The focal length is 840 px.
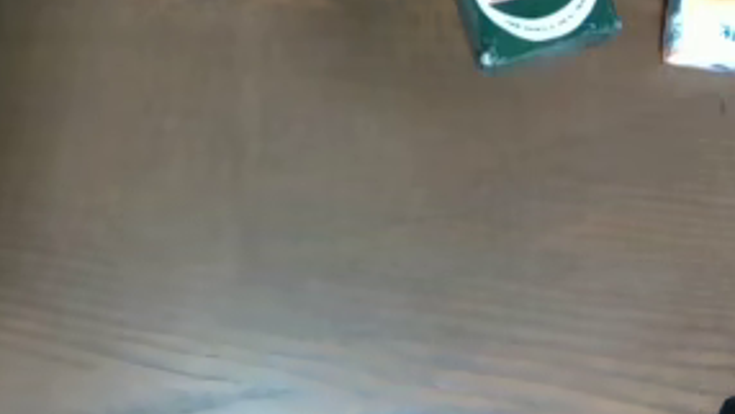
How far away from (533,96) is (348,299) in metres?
0.13

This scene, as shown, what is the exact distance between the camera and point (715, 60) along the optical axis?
37.7 cm

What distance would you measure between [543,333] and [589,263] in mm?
38

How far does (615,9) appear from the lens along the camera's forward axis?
1.311 ft

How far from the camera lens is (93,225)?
0.39 metres

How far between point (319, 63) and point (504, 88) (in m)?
0.09

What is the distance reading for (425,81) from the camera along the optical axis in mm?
396

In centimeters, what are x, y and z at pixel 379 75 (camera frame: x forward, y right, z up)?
(39.5, 0.5, 6.2)

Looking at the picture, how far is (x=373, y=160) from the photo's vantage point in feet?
1.29

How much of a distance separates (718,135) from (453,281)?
0.14 metres

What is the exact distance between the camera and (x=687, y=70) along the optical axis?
1.309 feet

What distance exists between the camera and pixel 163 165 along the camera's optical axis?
39.0 centimetres

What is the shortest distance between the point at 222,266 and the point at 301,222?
0.04m

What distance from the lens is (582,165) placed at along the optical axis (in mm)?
395

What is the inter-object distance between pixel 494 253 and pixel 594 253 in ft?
0.15

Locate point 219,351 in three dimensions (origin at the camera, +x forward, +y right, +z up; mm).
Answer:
(386, -69, -66)

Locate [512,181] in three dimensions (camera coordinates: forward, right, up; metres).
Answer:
(0.394, 0.066, 0.012)

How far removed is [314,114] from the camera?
0.39 meters
